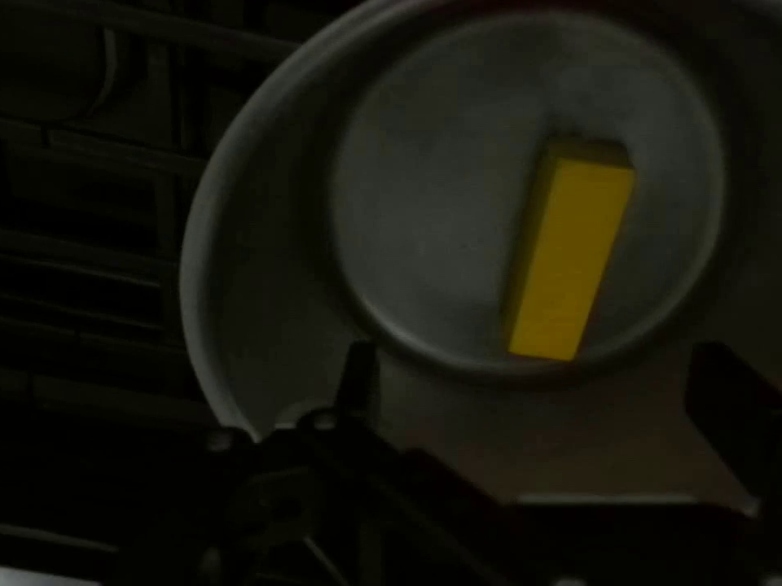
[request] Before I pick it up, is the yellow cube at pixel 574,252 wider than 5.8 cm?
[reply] nope
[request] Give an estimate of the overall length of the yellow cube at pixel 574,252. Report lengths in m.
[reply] approx. 0.083 m
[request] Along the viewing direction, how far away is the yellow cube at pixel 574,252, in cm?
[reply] approx. 20.8 cm
